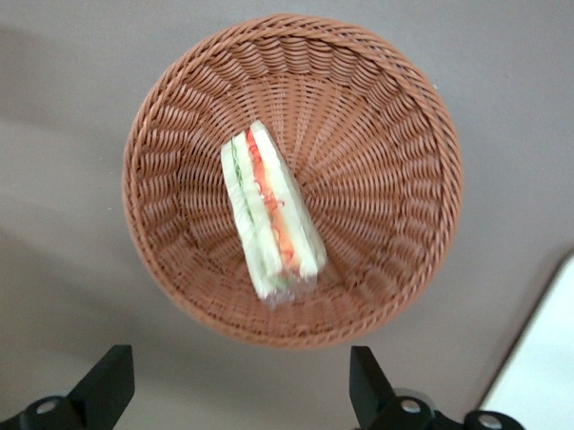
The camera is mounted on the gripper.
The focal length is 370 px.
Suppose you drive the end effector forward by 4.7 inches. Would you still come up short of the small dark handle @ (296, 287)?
can't see any small dark handle

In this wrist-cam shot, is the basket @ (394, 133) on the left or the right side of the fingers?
right

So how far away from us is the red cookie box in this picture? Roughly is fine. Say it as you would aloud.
red cookie box not found

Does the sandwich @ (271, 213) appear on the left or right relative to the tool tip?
right

